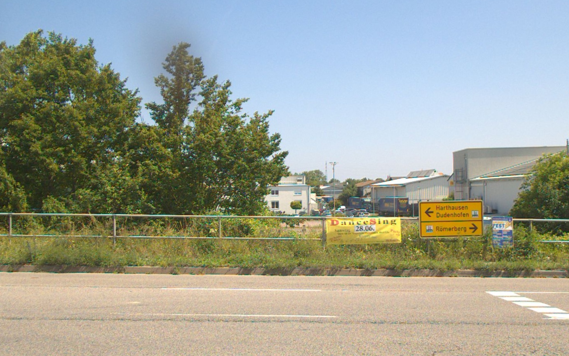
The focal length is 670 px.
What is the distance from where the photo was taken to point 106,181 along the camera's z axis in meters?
20.6

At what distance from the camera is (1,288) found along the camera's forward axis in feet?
39.7

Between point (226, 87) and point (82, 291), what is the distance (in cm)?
1399

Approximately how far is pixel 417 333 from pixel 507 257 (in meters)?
11.8

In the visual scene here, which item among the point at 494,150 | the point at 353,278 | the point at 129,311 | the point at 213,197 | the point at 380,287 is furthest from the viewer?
the point at 494,150

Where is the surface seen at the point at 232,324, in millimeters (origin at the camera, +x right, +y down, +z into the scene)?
(-662, 1775, 8427)

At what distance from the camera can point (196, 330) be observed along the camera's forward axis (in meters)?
7.96

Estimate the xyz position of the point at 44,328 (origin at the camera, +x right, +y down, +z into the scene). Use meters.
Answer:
(-2.95, 1.76, 8.19)

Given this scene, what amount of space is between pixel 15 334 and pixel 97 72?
16210 millimetres

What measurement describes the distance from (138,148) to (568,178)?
2024cm

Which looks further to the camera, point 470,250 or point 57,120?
point 57,120

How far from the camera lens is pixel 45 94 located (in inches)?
860

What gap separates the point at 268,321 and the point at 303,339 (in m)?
1.24

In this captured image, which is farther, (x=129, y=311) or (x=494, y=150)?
(x=494, y=150)

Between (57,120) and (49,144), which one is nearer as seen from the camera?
(49,144)

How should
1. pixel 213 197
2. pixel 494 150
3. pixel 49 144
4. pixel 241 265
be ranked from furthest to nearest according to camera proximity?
1. pixel 494 150
2. pixel 213 197
3. pixel 49 144
4. pixel 241 265

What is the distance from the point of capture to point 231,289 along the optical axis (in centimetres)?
1233

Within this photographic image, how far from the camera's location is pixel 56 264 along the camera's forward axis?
1602 centimetres

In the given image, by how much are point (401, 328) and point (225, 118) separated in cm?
1758

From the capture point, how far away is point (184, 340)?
7.32m

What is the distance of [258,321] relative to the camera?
8778mm

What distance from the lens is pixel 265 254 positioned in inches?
733

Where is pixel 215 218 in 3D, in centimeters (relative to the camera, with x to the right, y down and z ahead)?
(-211, 119, 2037)
